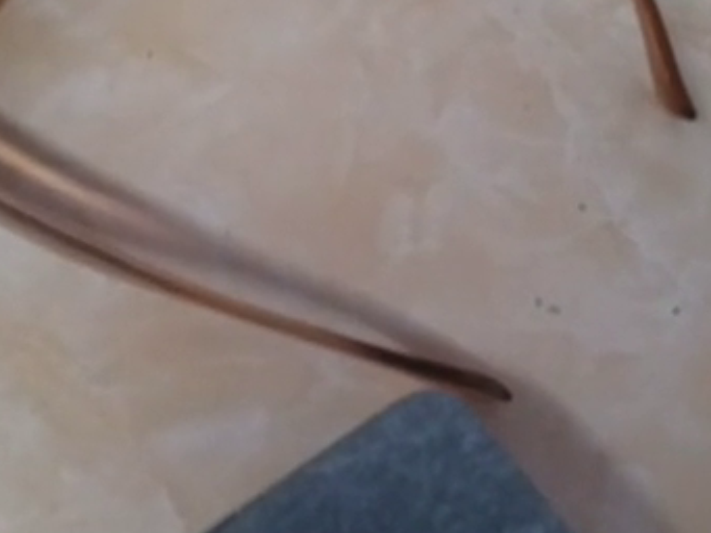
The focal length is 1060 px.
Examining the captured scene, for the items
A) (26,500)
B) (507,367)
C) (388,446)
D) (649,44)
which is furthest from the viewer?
(649,44)

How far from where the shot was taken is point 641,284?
0.23 meters

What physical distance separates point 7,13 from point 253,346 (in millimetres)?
97

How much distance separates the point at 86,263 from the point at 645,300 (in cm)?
12.2

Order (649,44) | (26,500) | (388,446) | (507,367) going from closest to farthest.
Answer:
(388,446), (26,500), (507,367), (649,44)

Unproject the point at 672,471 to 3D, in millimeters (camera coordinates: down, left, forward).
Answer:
(44, -68, 221)

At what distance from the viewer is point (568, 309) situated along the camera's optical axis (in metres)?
0.23

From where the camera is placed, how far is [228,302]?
22.0 cm

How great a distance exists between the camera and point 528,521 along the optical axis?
0.588ft

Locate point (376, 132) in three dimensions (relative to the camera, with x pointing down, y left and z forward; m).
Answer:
(-0.030, -0.005, 0.236)

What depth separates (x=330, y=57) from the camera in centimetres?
24.1

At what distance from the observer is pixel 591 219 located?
9.32 inches

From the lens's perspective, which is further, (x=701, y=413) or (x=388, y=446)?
(x=701, y=413)

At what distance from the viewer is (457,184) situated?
0.771 feet

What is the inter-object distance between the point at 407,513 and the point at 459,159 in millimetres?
90

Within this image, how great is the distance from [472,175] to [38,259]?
0.10 m

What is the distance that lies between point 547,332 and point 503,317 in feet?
0.03

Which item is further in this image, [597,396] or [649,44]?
[649,44]

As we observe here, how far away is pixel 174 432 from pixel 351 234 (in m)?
0.06

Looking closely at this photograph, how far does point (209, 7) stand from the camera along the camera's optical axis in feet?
0.79

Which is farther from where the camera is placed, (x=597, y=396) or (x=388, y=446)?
(x=597, y=396)

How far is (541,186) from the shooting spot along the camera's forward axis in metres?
0.24

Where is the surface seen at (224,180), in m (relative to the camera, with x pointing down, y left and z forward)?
(-0.019, 0.028, 0.229)
